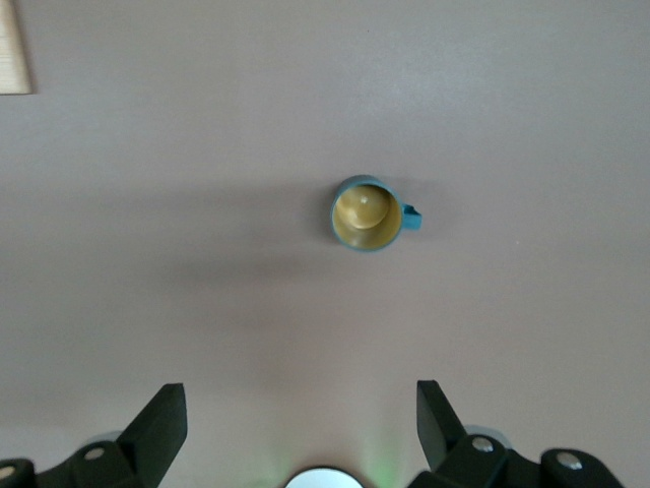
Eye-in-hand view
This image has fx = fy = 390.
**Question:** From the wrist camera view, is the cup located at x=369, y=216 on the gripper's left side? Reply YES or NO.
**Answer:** NO.

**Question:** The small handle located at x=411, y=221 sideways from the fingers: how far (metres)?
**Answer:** Right: 0.117 metres.

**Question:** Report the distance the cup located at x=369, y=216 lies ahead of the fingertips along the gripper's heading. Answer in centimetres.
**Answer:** 37.5 centimetres.

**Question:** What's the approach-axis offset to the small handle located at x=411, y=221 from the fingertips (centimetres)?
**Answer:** 32.5 centimetres.

